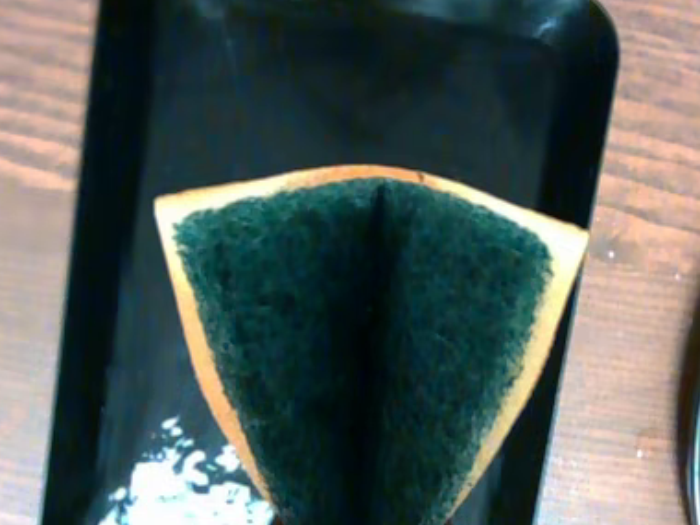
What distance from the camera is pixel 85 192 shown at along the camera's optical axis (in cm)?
22.1

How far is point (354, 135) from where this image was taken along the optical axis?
0.254m

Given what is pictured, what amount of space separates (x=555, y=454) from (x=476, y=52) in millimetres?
178

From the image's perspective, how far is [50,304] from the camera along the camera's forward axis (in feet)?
0.843

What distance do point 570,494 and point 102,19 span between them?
0.890 ft

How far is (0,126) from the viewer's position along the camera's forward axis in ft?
0.835

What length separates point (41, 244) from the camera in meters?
0.256

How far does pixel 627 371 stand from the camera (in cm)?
26.1

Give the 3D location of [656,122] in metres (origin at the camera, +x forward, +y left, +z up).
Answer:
(0.258, -0.132, 0.060)

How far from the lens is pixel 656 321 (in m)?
0.261

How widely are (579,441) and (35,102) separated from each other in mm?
276

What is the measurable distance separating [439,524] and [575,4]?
0.221 metres

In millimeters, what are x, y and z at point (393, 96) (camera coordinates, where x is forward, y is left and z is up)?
(254, -18, 69)

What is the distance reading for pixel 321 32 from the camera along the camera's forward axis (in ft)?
0.828

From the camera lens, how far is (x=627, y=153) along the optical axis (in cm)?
25.8

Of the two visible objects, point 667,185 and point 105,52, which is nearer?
point 105,52

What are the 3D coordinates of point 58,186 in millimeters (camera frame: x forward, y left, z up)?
(256, 123, 32)

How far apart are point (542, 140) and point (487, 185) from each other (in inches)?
1.18

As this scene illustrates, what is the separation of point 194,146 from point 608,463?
22.8cm
